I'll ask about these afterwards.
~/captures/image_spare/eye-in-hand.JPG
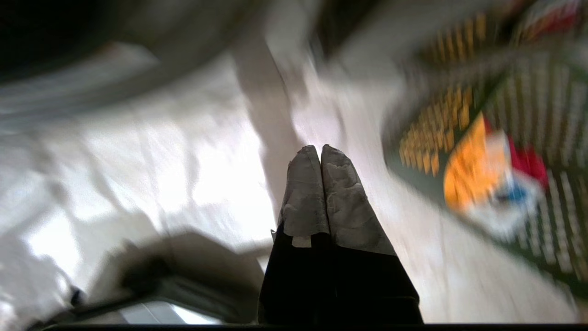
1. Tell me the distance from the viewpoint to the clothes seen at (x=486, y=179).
About 0.606 metres.
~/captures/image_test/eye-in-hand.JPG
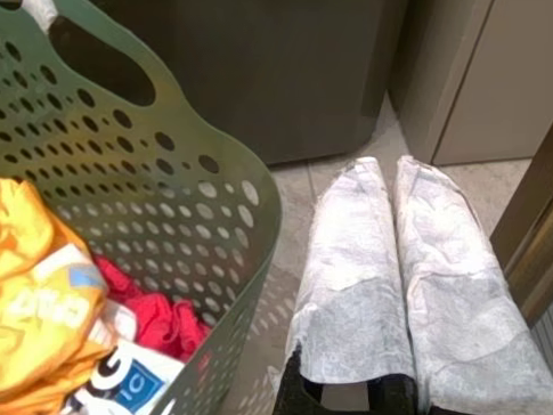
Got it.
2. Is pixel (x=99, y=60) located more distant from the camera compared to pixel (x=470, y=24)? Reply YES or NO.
NO.
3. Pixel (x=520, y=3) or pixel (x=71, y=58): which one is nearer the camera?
Pixel (x=71, y=58).
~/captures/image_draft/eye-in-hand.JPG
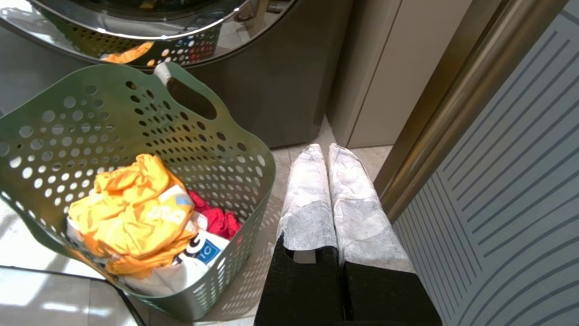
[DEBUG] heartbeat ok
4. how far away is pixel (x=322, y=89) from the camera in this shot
About 0.762 metres.
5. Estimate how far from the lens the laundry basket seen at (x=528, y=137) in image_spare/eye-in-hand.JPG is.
About 0.625 metres.
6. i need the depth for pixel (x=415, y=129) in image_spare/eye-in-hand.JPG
About 0.593 metres.
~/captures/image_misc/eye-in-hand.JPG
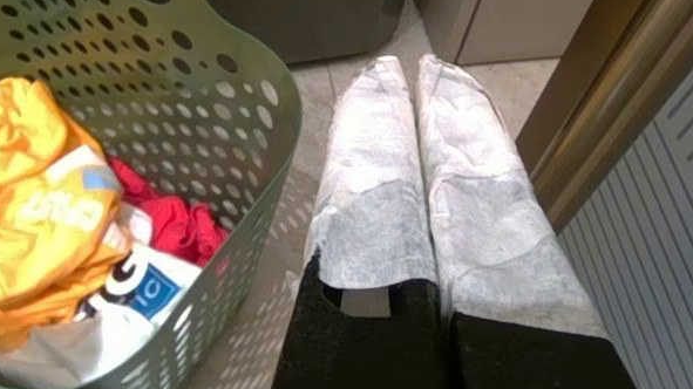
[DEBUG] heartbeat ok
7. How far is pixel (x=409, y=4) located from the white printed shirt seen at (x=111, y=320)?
About 0.535 metres.
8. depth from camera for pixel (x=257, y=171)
About 0.630 metres.
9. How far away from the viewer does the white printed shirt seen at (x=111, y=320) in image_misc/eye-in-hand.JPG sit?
About 0.653 metres.
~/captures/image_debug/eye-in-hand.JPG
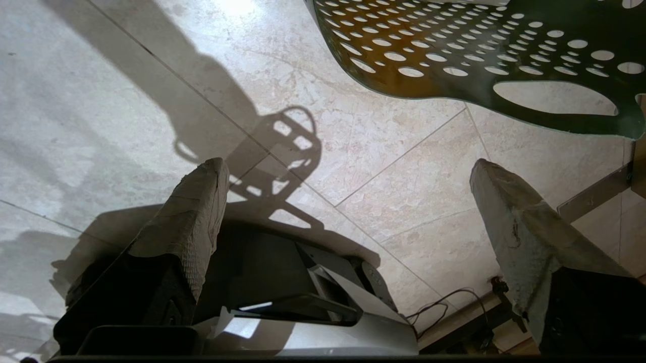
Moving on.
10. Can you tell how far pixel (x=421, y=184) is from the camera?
About 0.806 metres.
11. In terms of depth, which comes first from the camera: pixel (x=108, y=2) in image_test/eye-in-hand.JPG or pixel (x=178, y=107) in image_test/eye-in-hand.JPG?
Pixel (x=178, y=107) in image_test/eye-in-hand.JPG.
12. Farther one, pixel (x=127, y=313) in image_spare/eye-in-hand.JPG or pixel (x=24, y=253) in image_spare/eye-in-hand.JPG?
Pixel (x=24, y=253) in image_spare/eye-in-hand.JPG.
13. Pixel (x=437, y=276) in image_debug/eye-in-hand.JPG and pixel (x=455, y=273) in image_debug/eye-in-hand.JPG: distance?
About 0.082 metres.
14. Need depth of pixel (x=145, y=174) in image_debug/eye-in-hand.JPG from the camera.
About 0.559 metres.
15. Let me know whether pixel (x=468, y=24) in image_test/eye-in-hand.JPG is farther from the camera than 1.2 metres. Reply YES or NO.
NO.
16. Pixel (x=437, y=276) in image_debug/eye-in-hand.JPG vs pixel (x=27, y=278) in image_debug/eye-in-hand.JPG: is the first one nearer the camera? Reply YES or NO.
NO.
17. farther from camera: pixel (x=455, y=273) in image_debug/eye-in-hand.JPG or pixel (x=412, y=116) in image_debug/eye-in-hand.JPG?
Pixel (x=455, y=273) in image_debug/eye-in-hand.JPG.
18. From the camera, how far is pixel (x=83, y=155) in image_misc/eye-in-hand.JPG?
About 0.663 metres.
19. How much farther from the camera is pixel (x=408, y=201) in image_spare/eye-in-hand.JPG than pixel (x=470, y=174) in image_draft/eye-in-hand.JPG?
0.422 metres.
